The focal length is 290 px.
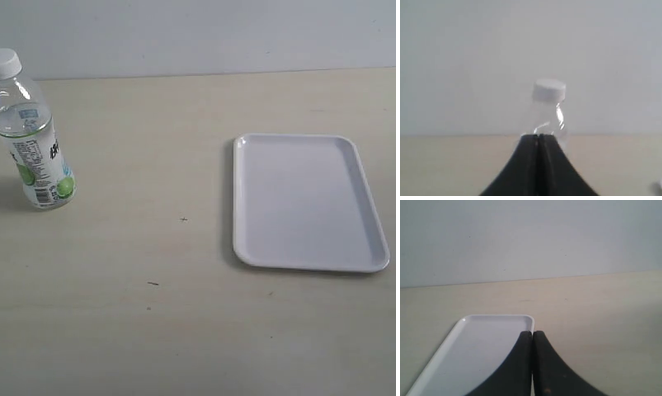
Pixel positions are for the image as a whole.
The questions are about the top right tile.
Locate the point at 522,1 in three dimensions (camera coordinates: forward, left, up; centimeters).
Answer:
(59.4, 1.7, 20.3)

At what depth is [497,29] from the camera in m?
0.615

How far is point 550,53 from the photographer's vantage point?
0.655 metres

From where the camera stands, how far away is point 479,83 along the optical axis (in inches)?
26.12

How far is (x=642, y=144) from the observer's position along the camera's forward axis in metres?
0.726

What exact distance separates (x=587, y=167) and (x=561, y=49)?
26.4 cm

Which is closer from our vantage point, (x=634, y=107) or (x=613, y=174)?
(x=613, y=174)

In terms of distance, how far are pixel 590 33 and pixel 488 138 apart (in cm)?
34.0

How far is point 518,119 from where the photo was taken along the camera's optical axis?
715 millimetres

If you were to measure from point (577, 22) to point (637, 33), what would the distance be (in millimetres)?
148

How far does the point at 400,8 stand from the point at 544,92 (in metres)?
0.420

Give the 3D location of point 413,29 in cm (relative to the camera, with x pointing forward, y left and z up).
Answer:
(59.3, 24.1, 14.1)

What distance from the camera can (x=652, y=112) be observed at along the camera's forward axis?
756mm

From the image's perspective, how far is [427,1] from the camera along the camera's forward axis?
0.575 metres

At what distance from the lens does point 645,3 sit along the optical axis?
627 mm
